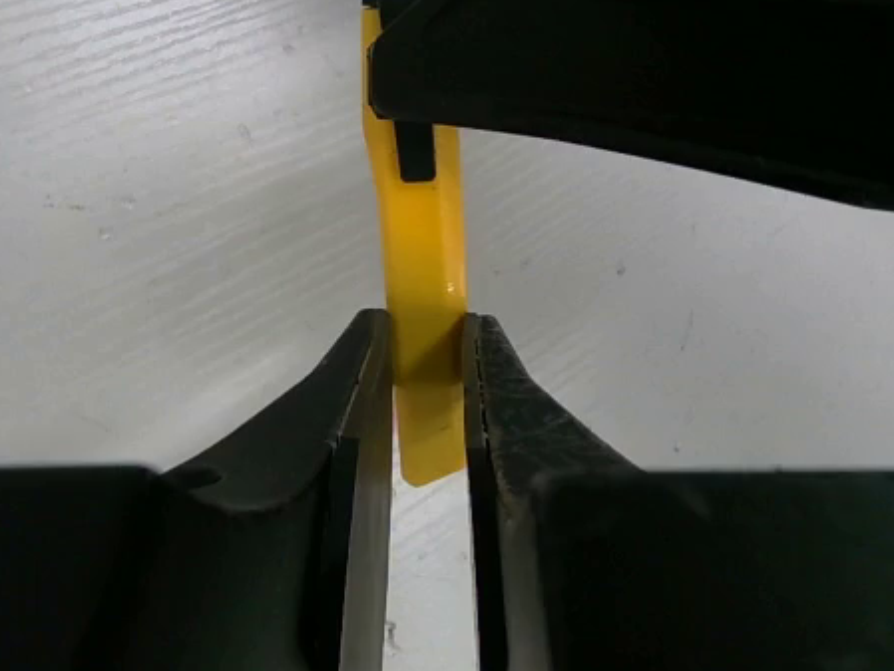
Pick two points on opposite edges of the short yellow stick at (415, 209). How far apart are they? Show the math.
True span ≈ 1.5 cm
Edge pixels: (380, 213), (462, 204)
Span in the image = √((462 - 380)² + (213 - 204)²) = 82 px
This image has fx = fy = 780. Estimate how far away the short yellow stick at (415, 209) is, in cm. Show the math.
Distance = focal length · true span / span in the image = 780 · 1.5 / 82 = 14.3 cm
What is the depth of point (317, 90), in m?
0.208
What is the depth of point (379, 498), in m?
0.107
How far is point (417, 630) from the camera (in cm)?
21.8
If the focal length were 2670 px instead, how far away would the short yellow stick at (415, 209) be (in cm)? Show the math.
Distance = focal length · true span / span in the image = 2670 · 1.5 / 82 = 48.8 cm
